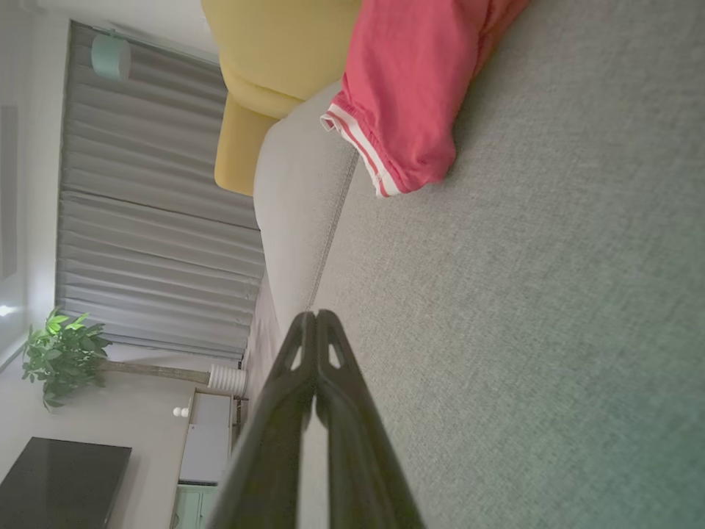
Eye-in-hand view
Can you tell me whether the spot at (175, 435) or the garment at (414, 89) is closer to the camera?
=> the garment at (414, 89)
How far would I have to move to get from the spot at (303, 93) to the garment at (414, 89) in a straight line? In feet, please.
=> 4.0 feet
Assess if the spot at (303, 93) is at a larger distance from the camera than the spot at (395, 92). Answer yes or no.
=> yes
